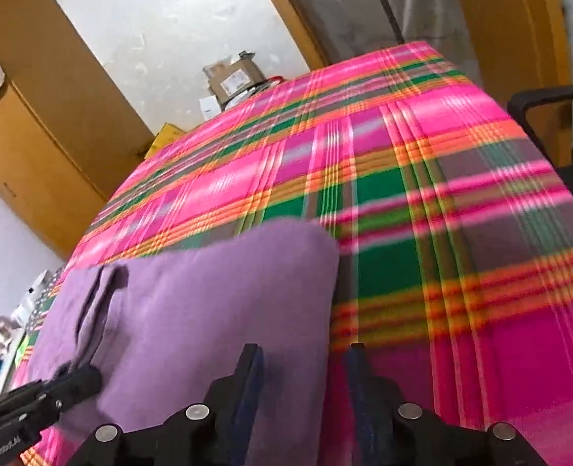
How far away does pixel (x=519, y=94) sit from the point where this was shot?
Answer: 436 millimeters
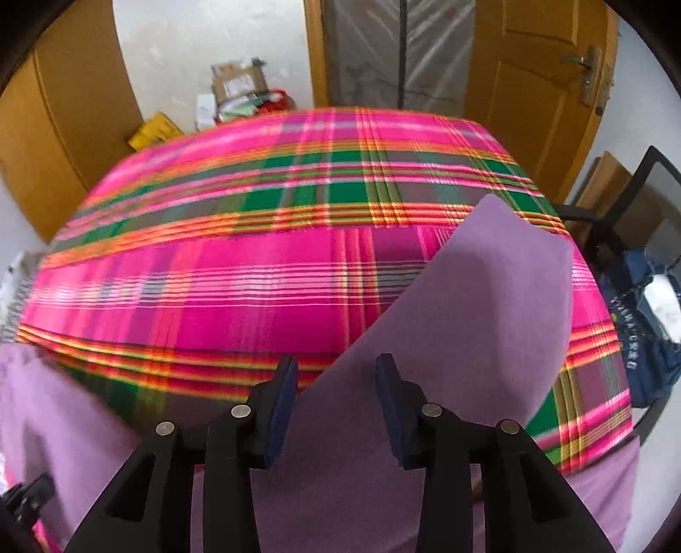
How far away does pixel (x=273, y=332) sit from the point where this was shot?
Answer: 158 millimeters
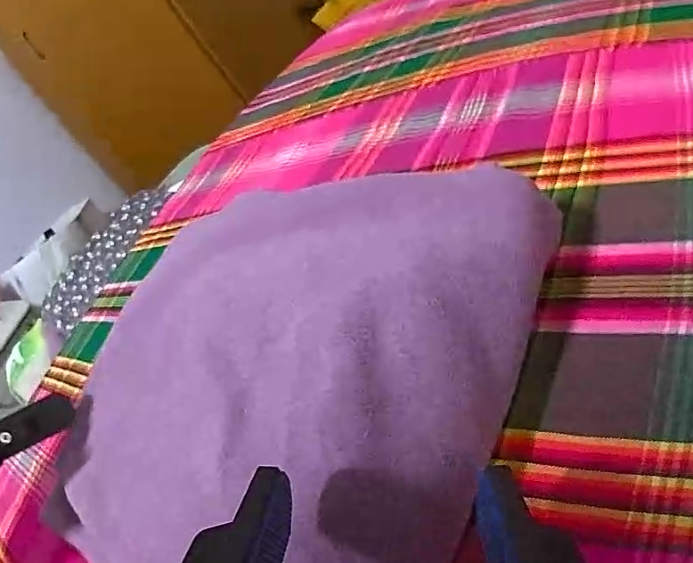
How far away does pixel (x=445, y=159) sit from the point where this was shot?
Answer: 286 millimeters
